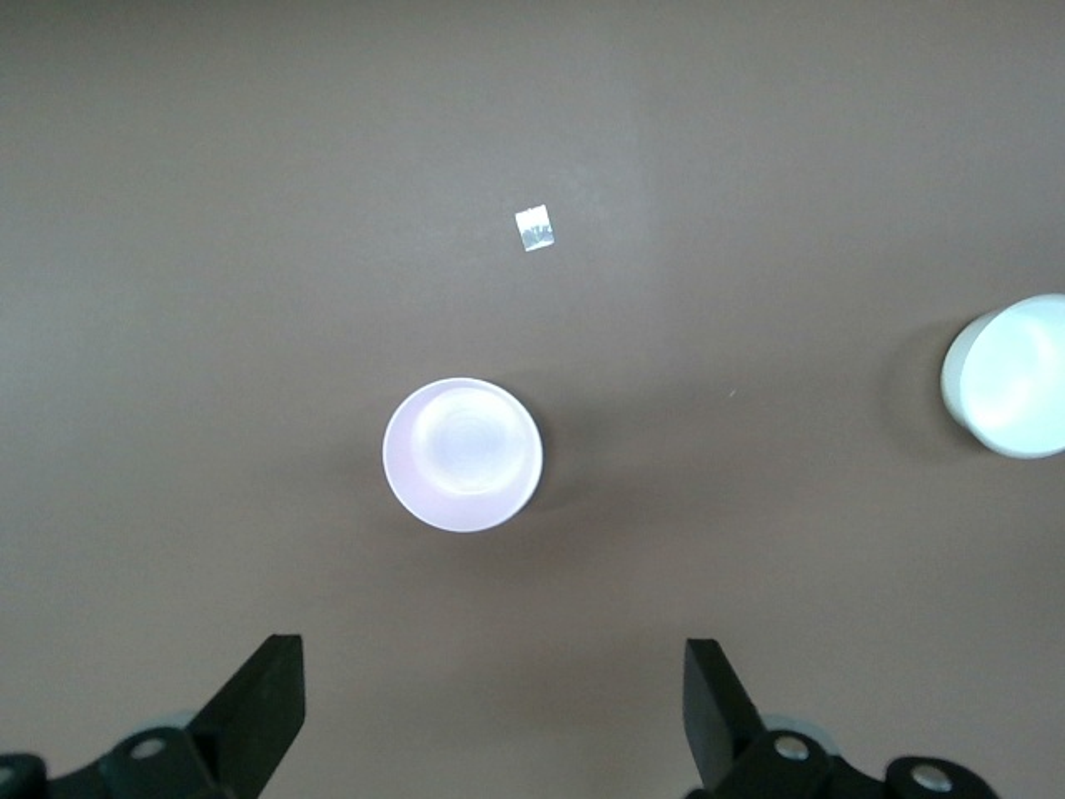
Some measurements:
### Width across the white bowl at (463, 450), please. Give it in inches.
4.8 in

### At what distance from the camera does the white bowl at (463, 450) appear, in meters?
Close to 0.517 m.

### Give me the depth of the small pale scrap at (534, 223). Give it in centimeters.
Approximately 48.9 cm.

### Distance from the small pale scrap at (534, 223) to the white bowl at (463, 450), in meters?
Around 0.185 m.

